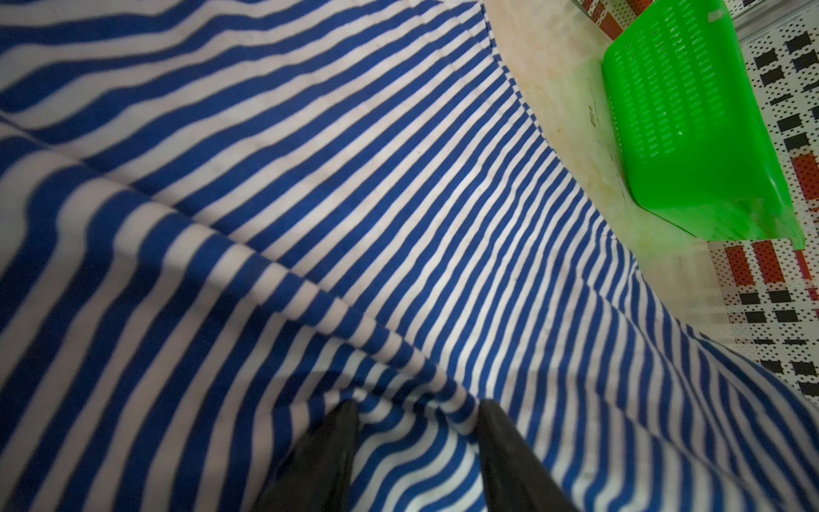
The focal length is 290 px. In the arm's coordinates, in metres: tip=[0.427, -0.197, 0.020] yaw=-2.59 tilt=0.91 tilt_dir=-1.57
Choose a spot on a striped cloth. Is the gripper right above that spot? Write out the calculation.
Striped cloth: at (303, 225)
Going straight down, the gripper lands at: (398, 414)
Gap right in the picture ~ -0.037 m
Gap up in the picture ~ 0.059 m
Picture right, in the arm's axes = (cos(yaw), sin(yaw)) = (cos(-2.59), sin(-2.59)) = (-0.852, -0.524)
Picture up, in the arm's axes = (-sin(yaw), cos(yaw)) = (0.524, -0.852)
Move = gap right * picture right + gap up * picture up = -0.037 * (-0.852, -0.524) + 0.059 * (0.524, -0.852) = (0.062, -0.031) m
Goal = tip + move = (0.427, -0.197) + (0.062, -0.031) = (0.489, -0.228) m
Distance to move = sqrt(0.062**2 + (-0.031)**2) = 0.069 m
Lined up (within 0.02 m)? 0.069 >= 0.02, so no
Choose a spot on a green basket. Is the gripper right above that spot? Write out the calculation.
Green basket: at (704, 173)
Going straight down, the gripper lands at: (398, 414)
Gap right in the picture ~ 0.286 m
Gap up in the picture ~ 0.156 m
Picture right, in the arm's axes = (cos(yaw), sin(yaw)) = (cos(-2.59), sin(-2.59)) = (-0.852, -0.524)
Picture up, in the arm's axes = (-sin(yaw), cos(yaw)) = (0.524, -0.852)
Move = gap right * picture right + gap up * picture up = 0.286 * (-0.852, -0.524) + 0.156 * (0.524, -0.852) = (-0.162, -0.283) m
Goal = tip + move = (0.427, -0.197) + (-0.162, -0.283) = (0.265, -0.480) m
Distance to move = sqrt((-0.162)**2 + (-0.283)**2) = 0.326 m
Lined up (within 0.02 m)? 0.326 >= 0.02, so no
